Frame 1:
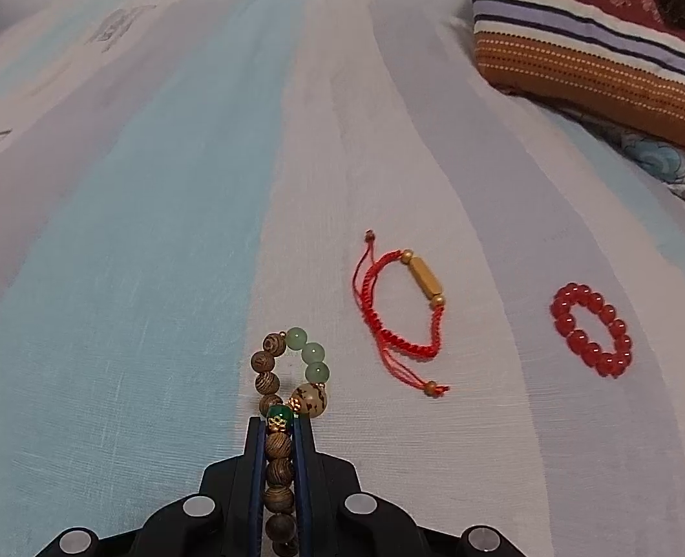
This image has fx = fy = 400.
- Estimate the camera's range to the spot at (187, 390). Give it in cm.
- roughly 15.7 cm
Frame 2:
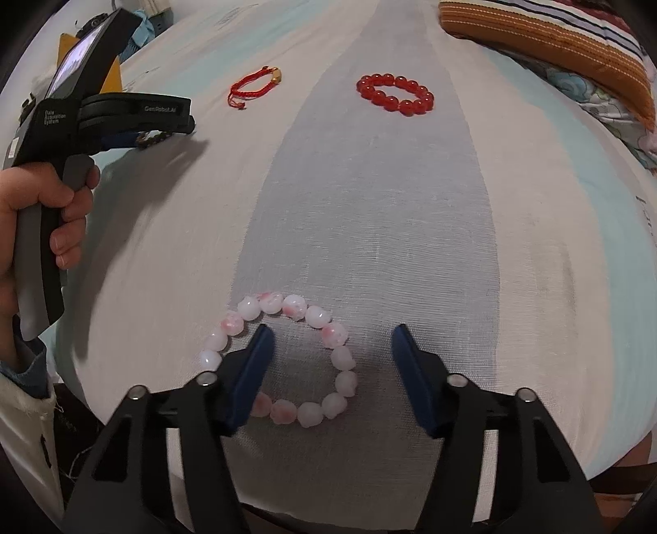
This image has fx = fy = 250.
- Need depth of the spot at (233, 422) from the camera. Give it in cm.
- roughly 6.2 cm
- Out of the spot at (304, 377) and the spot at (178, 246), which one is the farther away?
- the spot at (178, 246)
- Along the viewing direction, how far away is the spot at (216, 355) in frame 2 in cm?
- roughly 10.8 cm
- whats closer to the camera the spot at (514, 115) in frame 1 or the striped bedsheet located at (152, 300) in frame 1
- the striped bedsheet located at (152, 300) in frame 1
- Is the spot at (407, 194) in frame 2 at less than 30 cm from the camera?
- yes
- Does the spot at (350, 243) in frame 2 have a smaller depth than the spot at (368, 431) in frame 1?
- yes
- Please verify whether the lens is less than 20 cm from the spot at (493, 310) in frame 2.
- yes
